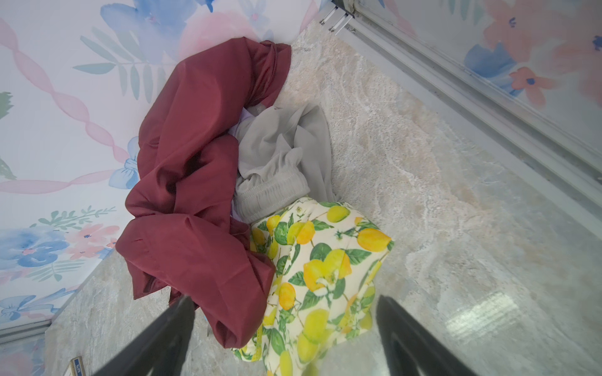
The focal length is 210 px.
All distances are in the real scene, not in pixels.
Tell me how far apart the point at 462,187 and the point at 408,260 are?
0.10 meters

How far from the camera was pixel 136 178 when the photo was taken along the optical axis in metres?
0.47

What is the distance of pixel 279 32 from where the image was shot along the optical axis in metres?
0.39

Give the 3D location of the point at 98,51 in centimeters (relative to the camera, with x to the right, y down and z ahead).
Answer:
(-26.0, -17.9, 29.4)

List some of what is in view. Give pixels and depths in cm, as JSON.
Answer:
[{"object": "white lemon-print cloth", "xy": [326, 260], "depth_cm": 16.6}]

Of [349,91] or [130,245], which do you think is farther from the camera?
[349,91]

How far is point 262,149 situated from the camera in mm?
311

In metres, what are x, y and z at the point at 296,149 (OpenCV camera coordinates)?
(0.013, -0.041, 0.244)

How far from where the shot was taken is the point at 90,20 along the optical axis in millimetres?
269

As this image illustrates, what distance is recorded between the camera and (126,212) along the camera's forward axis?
52.6cm

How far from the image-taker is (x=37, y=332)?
0.66 metres

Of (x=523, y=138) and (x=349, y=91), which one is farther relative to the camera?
(x=349, y=91)

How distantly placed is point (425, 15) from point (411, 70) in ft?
0.22

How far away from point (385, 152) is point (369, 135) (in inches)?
1.28

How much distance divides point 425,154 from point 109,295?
0.72 meters

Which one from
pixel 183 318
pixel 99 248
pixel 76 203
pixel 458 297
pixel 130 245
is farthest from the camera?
pixel 99 248

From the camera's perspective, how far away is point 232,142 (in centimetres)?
29.8

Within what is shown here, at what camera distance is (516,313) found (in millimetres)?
194
